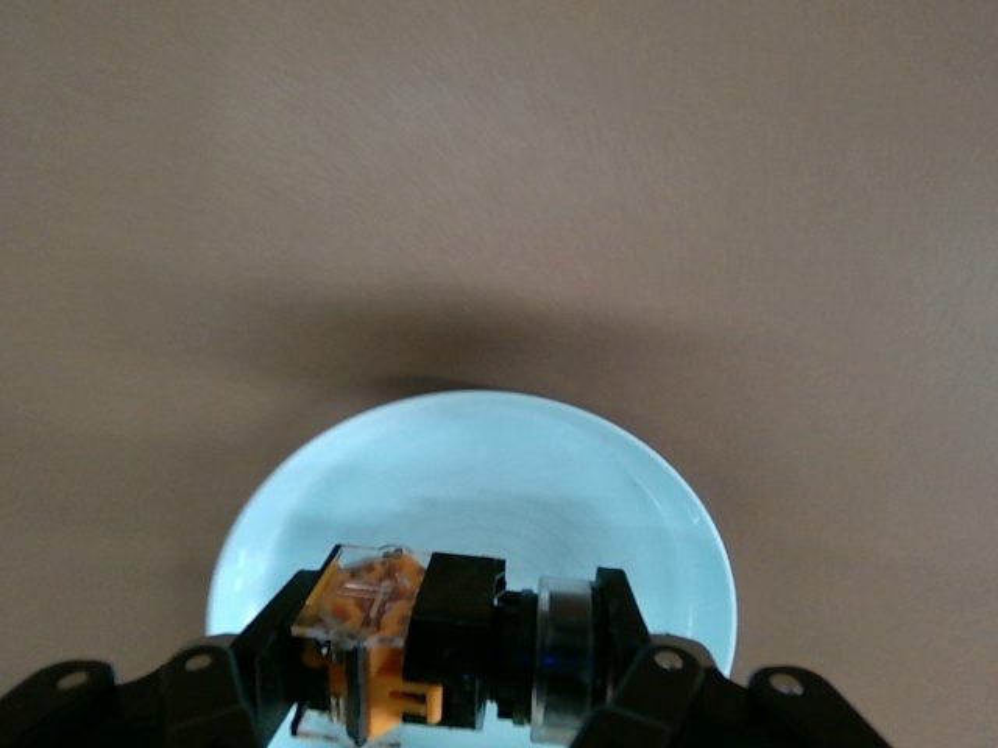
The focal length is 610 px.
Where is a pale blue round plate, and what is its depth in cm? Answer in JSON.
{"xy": [468, 483], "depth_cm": 21.6}
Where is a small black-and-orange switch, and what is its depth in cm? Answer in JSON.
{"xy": [398, 633], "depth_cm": 12.5}
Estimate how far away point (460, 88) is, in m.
0.191
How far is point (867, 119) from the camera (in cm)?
19.9
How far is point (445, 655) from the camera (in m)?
0.124
